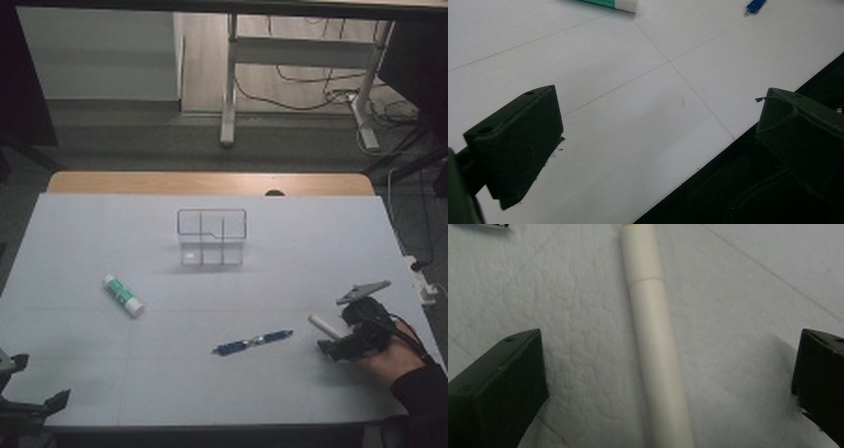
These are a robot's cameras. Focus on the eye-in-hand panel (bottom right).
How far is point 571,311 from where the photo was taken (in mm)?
108

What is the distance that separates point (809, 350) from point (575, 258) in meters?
0.086

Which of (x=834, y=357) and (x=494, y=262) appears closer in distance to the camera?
(x=834, y=357)

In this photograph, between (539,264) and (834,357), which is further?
(539,264)

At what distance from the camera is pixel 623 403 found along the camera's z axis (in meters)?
0.103

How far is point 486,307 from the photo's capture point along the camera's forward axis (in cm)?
10.9

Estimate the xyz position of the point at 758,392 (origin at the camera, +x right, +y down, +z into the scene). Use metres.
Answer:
(0.039, 0.020, 0.103)

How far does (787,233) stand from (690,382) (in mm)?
70

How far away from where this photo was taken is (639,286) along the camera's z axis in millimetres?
100

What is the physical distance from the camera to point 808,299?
0.357 feet

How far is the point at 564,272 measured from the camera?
0.111 meters

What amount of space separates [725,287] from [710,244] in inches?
0.72

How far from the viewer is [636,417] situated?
0.335ft

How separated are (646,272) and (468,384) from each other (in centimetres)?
6.3

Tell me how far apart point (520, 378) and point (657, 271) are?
0.184 ft

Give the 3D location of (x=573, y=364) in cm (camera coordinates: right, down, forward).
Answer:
(-2.6, 1.0, 10.5)

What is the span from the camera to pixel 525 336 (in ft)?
0.275

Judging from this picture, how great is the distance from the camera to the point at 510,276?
111mm

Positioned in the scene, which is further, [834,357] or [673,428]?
[673,428]

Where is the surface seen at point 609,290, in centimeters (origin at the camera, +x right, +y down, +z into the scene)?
(-1.4, -1.7, 11.0)

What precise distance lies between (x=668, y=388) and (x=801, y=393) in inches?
1.56
